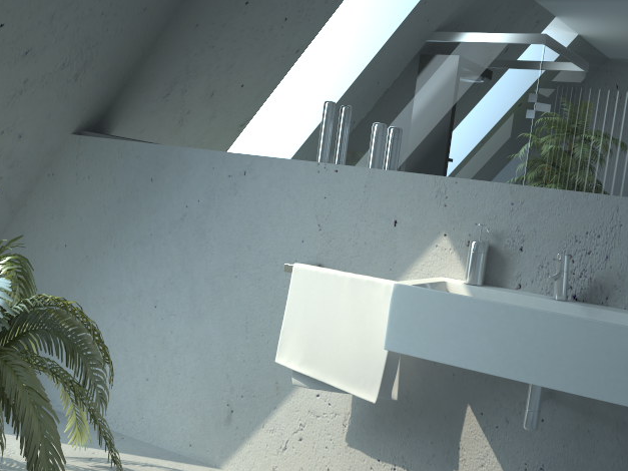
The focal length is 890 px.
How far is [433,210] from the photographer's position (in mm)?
3016

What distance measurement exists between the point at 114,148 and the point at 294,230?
0.95 meters

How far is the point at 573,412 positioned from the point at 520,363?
448 mm

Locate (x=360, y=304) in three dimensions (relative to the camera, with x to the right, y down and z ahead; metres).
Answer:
(0.15, 0.22, 2.92)

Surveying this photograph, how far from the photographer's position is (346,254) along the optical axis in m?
3.18

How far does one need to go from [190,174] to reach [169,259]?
35 cm

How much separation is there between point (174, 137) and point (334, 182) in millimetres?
859

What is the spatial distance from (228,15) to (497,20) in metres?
1.11

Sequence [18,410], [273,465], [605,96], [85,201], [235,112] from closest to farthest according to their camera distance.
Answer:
1. [18,410]
2. [605,96]
3. [273,465]
4. [235,112]
5. [85,201]

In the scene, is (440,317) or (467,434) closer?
(440,317)

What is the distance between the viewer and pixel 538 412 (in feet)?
8.76

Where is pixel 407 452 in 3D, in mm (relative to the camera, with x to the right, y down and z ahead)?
(317, 741, 3062)

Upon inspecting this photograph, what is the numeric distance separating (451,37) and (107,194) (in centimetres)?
157

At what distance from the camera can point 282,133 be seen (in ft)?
11.3

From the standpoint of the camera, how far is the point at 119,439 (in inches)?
143

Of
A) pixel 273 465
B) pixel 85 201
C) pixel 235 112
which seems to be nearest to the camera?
pixel 273 465

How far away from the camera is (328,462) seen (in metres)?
3.21

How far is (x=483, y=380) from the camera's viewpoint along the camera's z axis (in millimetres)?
2932

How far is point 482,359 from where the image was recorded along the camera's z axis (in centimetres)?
252

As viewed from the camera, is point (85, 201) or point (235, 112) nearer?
point (235, 112)

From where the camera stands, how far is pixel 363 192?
314cm

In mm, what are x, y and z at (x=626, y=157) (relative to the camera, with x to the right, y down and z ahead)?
(966, -241, 2832)

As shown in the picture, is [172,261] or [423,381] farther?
[172,261]
